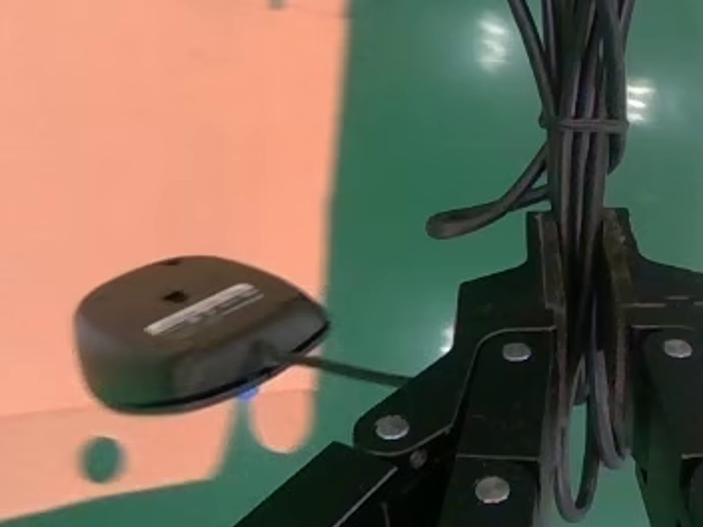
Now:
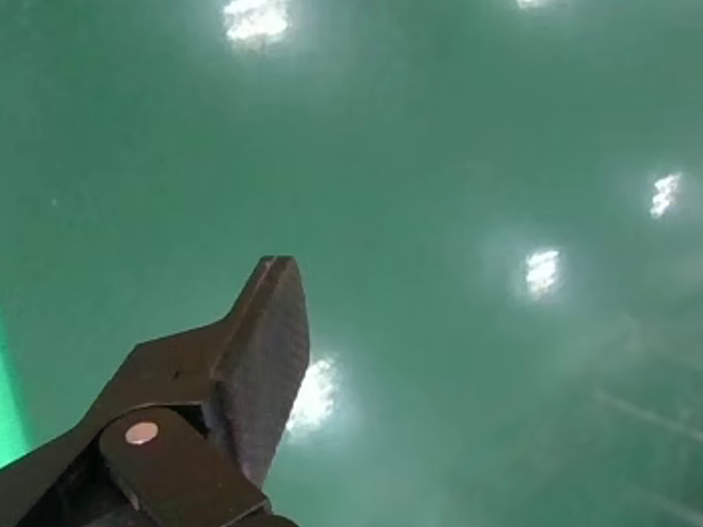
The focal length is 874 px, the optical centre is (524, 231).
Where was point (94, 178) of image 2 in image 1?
out of view
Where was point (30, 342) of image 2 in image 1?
out of view
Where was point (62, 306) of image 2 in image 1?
out of view
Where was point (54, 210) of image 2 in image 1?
out of view
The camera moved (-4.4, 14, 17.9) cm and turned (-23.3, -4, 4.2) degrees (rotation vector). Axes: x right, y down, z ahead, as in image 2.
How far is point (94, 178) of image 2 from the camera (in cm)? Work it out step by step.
Same point in image 1: out of view, so can't triangulate
Depth by eye ≈ 40.1 cm
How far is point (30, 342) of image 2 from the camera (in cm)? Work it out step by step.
Same point in image 1: out of view, so can't triangulate
Depth by eye ≈ 39.5 cm
